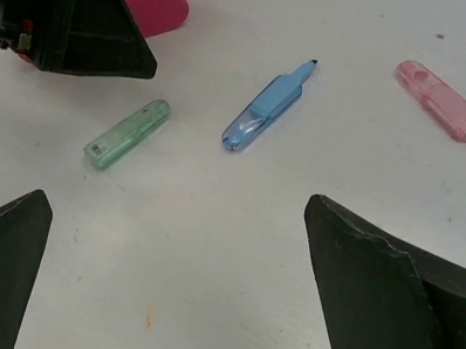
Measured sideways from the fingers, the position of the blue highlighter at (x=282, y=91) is 78 mm right.
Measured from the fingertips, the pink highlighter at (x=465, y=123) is 285 mm away.
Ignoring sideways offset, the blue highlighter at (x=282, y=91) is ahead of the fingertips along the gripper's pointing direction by 205 mm.
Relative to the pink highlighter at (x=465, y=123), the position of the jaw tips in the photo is lower.
